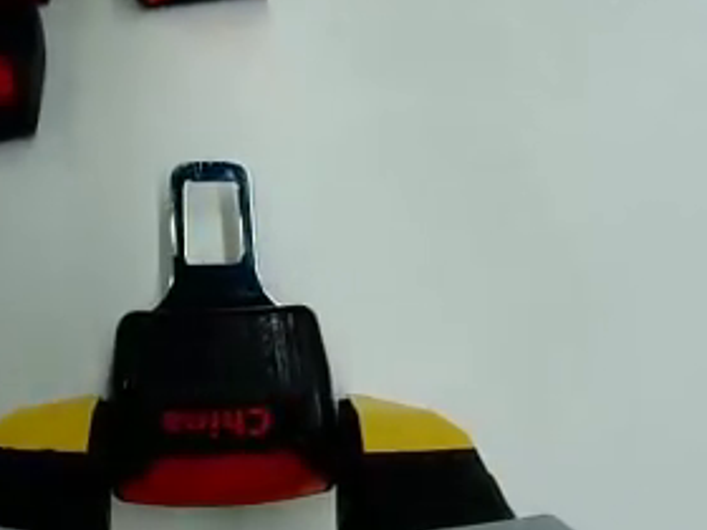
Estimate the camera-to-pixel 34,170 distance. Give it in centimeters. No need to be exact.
14cm.
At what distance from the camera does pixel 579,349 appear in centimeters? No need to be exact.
18cm.
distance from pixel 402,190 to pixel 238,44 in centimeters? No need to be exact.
8cm.
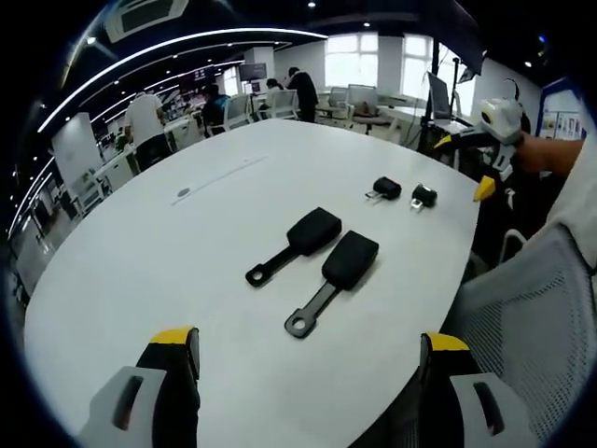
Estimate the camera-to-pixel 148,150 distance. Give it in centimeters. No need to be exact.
133cm.
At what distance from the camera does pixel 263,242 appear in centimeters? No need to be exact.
30cm.
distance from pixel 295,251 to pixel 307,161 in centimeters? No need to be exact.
32cm.
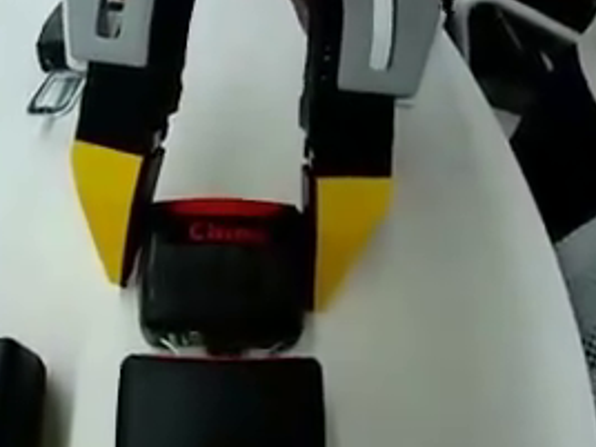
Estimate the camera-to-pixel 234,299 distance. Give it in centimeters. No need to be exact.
13cm.
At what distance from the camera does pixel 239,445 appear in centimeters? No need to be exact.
10cm.
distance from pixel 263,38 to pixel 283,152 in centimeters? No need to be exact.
9cm.
